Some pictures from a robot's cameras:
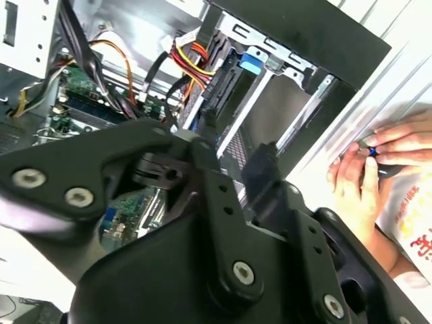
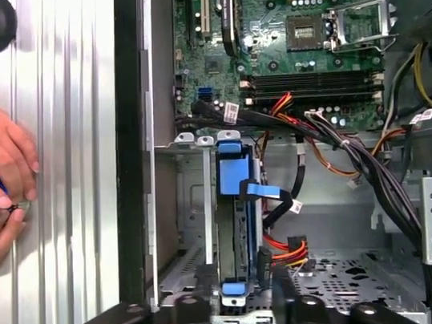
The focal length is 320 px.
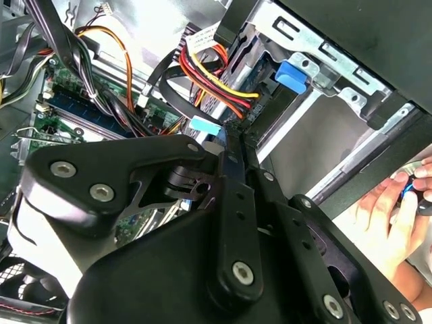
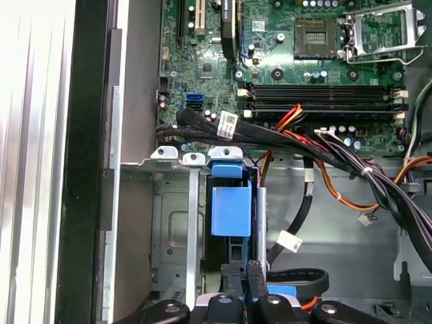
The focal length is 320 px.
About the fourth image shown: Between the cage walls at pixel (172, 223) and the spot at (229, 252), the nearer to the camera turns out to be the spot at (229, 252).
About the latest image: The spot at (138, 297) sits 26.8 cm from the camera.
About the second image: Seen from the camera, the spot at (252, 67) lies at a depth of 37.5 cm.
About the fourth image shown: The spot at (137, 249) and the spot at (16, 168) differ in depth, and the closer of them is the spot at (137, 249).
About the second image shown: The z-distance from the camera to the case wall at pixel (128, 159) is 23.2 cm.
